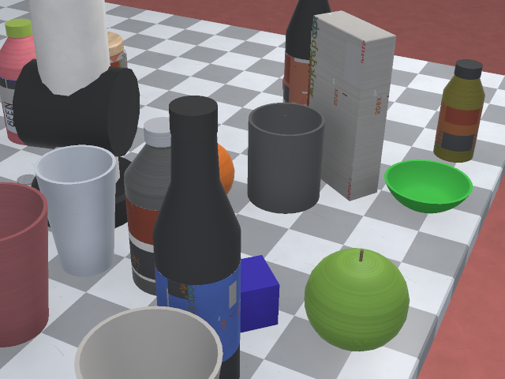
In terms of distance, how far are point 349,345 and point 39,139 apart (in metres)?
0.352

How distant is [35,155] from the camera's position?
0.862 meters

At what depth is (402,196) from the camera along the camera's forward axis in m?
0.745

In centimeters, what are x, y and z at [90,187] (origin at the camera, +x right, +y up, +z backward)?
(-13.7, 0.2, -61.1)

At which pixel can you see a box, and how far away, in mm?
[350,98], 735 mm

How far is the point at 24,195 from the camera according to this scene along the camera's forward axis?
591 mm

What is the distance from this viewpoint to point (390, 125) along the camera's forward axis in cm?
94.6

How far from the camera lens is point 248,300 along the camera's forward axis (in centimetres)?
59.0

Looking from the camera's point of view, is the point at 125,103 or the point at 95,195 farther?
the point at 125,103

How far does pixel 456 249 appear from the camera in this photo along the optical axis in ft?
2.340

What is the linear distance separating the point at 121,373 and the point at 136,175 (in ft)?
0.567

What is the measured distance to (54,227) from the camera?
2.099ft

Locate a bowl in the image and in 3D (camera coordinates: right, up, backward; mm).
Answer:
(428,185), at (196, 5, -806)

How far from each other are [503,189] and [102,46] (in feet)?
5.243

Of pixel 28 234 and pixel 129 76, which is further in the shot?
pixel 129 76

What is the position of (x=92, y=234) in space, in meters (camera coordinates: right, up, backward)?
(-0.142, -0.040, -0.640)

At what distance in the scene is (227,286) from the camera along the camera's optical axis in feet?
1.605

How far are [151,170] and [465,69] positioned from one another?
40.9 centimetres
